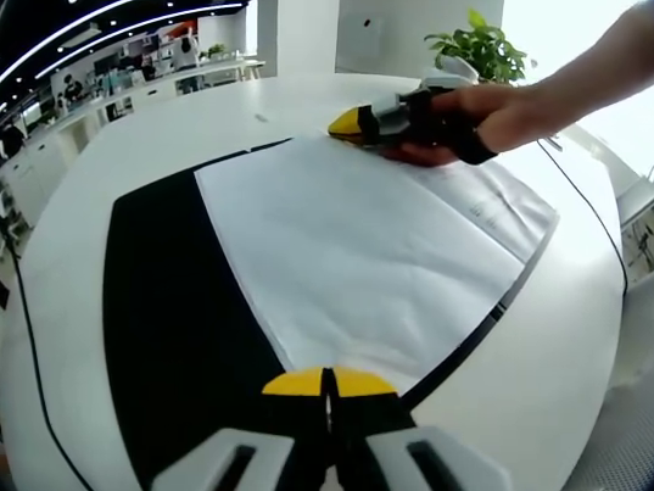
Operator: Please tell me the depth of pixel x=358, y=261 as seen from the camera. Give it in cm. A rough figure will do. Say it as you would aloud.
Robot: Seventeen centimetres.
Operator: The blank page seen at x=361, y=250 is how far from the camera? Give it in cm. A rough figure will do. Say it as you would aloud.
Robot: Eighteen centimetres.
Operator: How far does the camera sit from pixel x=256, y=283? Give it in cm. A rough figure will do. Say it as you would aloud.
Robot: Sixteen centimetres.
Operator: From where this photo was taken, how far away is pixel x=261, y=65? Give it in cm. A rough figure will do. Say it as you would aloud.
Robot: One hundred eighty-six centimetres.
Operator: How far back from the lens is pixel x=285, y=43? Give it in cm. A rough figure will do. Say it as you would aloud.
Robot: Two hundred two centimetres.
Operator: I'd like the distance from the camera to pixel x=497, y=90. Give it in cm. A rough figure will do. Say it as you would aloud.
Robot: Seventeen centimetres.
